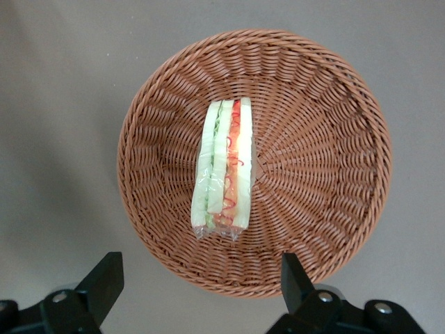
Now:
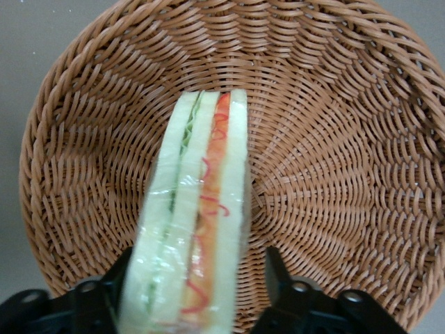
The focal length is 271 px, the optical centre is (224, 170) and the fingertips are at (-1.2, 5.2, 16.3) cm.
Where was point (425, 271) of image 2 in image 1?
[370, 201]
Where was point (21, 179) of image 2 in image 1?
[118, 159]
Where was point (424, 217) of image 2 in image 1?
[367, 167]
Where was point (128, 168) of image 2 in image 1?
[177, 153]
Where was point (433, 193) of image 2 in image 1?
[369, 151]
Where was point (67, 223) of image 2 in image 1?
[142, 189]
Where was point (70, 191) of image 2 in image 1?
[143, 169]
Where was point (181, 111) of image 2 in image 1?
[212, 113]
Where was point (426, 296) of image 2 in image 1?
[372, 215]
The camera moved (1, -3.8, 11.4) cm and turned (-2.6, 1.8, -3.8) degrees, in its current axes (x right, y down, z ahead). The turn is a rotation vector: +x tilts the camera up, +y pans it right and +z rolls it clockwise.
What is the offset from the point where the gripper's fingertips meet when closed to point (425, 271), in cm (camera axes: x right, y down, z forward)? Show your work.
In image 1: (370, 201)
Lens distortion: small
With the camera's turn undone = (370, 201) rotated by (2.6, -1.8, 3.8) degrees = (357, 197)
Parallax in y = 197 - 271 = -74 px
Pixels from centre = 197 - 170 = 27 px
Depth = (focal length * move down - pixels from centre * move ahead) / parallax = (271 * (-3.8) - 27 * 11.4) / (-74) = (-1029.8 - 307.8) / (-74) = -1337.6 / (-74) = 18.1 cm
Right of the camera ≈ 13.6 cm
Down from the camera ≈ 6.8 cm
Offset = (right, down, depth) - fingertips = (13.6, 6.8, 18.1) - (-1.2, 5.2, 16.3) = (14.8, 1.6, 1.8) cm
Between the fingers? no
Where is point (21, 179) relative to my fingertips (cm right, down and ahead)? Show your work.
In image 1: (118, 159)
Lens distortion: small
With the camera's turn undone = (118, 159) rotated by (2.6, -1.8, 3.8) degrees = (109, 139)
Parallax in x = 109 - 21 = 88 px
Pixels from centre = 109 - 224 = -115 px
Depth = (focal length * move right - pixels from centre * move ahead) / parallax = (271 * 1 - (-115) * 11.4) / 88 = (271 - (-1311)) / 88 = 1582 / 88 = 18.0 cm
Right of the camera = (x - centre x) * depth / focal length = (21 - 224) * 18.0 / 271 = -13.5 cm
Down from the camera = (y - centre y) * depth / focal length = (179 - 170) * 18.0 / 271 = 0.6 cm
Offset = (right, down, depth) - fingertips = (-13.5, 0.6, 18.0) - (-1.2, 5.2, 16.3) = (-12.3, -4.6, 1.7) cm
Between the fingers? no
